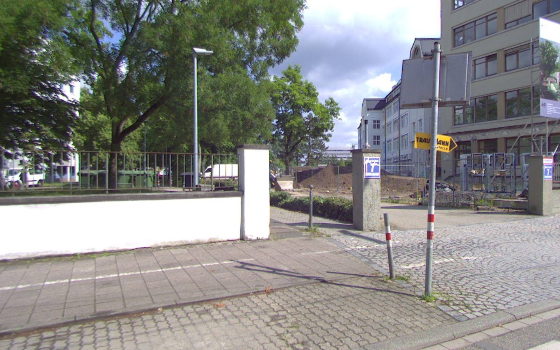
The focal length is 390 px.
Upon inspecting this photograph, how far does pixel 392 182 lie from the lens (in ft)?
106

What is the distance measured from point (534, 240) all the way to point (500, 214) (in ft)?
13.6

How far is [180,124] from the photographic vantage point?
22287 mm

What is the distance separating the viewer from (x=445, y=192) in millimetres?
20085

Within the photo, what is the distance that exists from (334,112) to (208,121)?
67.3 ft

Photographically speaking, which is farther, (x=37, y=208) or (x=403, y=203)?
(x=403, y=203)

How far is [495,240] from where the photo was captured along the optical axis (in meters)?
8.26

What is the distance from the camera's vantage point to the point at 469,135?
3813 centimetres

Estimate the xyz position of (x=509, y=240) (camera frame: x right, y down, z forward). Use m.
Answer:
(5.07, 1.40, 8.32)

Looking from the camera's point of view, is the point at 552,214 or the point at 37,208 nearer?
the point at 37,208

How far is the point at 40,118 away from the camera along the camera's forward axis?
12.9 m

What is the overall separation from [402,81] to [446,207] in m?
11.6

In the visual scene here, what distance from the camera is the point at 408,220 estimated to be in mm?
11109

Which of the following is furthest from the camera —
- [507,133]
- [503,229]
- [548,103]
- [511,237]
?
[507,133]

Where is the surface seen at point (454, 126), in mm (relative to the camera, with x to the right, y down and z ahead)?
(18410, -4946, 39785)

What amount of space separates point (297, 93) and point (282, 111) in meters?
2.97

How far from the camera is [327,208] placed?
1189cm

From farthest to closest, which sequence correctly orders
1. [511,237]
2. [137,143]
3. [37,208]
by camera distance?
1. [137,143]
2. [511,237]
3. [37,208]

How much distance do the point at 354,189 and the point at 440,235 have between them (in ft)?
7.34

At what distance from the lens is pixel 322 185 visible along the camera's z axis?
34.8 m

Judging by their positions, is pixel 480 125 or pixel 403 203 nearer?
pixel 403 203

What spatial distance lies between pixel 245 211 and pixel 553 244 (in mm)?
6636

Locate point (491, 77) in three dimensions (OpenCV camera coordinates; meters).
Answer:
(20.21, -9.01, 35.86)
